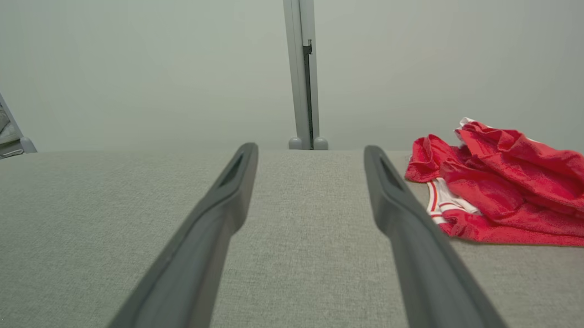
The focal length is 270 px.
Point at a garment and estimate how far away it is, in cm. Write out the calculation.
Location: (521, 194)
Edges: (522, 244), (547, 146)
Size in the image = √((547 - 522)² + (244 - 146)²) = 101 px
Physical size ≈ 9.7 cm
Distance = focal length · physical size / size in the image = 270 · 9.7 / 101 = 25.9 cm
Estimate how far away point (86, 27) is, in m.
0.675
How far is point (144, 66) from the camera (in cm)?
70.3
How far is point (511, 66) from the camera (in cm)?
58.6
